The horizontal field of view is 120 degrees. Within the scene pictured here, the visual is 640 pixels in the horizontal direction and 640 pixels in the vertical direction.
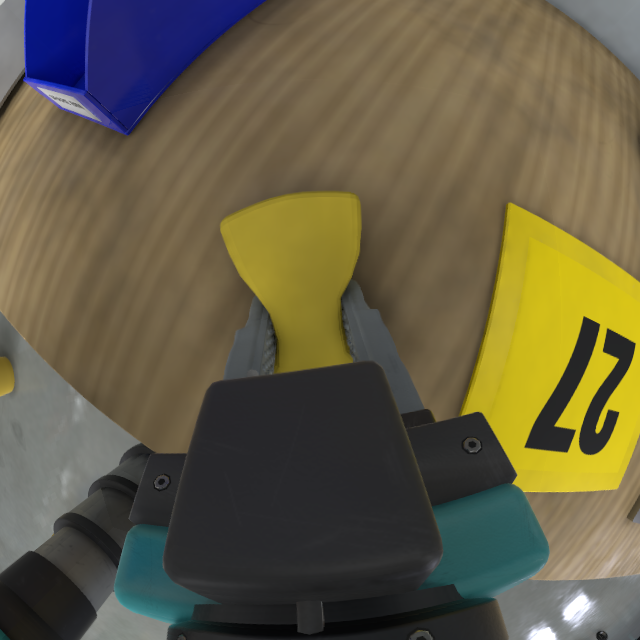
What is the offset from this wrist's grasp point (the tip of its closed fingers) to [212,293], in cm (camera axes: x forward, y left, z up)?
(1.3, 5.9, 0.5)

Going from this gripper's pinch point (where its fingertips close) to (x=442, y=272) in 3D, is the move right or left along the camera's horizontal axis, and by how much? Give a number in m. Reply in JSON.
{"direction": "right", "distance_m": 0.084}

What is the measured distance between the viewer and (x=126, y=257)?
0.182m

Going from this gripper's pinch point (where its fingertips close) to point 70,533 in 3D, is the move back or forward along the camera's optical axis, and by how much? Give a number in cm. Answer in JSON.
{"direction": "forward", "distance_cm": 3.2}

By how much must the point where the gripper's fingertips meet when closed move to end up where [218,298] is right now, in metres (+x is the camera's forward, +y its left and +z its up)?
(0.013, 0.055, 0.002)

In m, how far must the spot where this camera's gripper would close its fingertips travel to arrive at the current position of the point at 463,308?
0.099

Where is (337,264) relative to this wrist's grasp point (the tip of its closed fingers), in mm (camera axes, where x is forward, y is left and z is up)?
(-29, -15, 14)

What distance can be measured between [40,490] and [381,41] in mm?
2340

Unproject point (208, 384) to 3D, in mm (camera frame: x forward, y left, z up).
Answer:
(182, 70, -41)

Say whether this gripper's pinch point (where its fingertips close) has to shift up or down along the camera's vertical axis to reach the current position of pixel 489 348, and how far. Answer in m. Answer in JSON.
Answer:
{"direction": "down", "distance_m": 0.029}

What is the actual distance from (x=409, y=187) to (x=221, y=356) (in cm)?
16.0

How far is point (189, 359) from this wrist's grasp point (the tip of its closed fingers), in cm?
8.5

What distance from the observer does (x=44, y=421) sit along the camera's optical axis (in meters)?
1.084

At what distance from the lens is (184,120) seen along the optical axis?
0.180m

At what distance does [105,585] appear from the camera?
0.592 feet

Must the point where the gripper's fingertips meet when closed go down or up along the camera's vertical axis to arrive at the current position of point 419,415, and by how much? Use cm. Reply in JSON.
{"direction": "down", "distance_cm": 3.7}

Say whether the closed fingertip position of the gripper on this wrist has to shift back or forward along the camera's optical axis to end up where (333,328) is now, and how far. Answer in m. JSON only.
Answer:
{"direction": "back", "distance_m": 0.030}

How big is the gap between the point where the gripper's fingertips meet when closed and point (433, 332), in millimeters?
80

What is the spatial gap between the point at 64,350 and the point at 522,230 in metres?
0.352

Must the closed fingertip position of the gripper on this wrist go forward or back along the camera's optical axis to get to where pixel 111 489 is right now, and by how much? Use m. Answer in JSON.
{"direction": "forward", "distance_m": 0.131}
